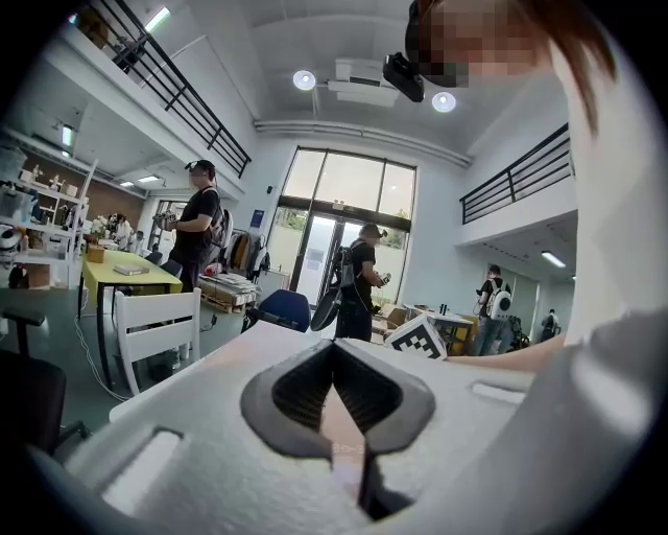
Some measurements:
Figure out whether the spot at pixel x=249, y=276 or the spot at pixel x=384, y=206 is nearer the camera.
the spot at pixel x=249, y=276
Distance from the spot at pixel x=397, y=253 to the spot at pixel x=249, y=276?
3.5 meters
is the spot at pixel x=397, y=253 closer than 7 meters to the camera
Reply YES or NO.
YES
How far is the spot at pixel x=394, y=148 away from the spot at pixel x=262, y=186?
3.7 meters
